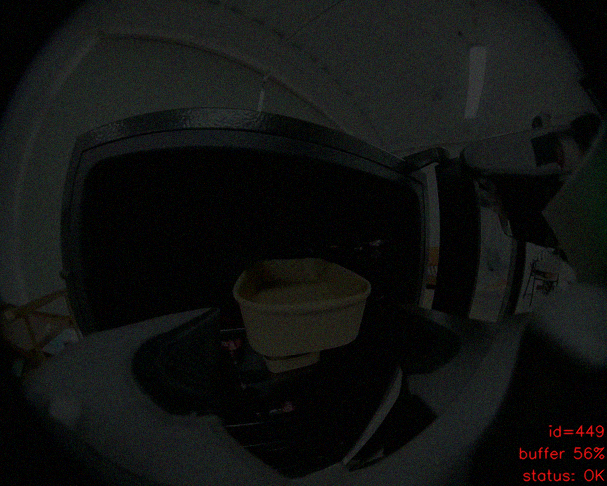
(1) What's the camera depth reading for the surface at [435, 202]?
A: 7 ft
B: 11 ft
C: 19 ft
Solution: A
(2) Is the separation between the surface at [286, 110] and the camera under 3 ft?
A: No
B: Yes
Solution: A
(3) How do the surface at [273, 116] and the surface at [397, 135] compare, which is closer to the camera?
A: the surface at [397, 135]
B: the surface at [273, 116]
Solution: B
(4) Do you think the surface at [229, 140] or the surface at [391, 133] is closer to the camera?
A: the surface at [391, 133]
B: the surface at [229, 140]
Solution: B
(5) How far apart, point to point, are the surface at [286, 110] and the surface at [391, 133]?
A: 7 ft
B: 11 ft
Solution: A
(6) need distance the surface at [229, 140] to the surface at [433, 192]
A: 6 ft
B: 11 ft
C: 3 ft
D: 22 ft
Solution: B
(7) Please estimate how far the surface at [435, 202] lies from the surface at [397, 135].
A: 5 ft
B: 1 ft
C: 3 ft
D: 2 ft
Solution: A
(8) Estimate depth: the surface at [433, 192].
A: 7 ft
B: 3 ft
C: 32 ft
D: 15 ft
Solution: A
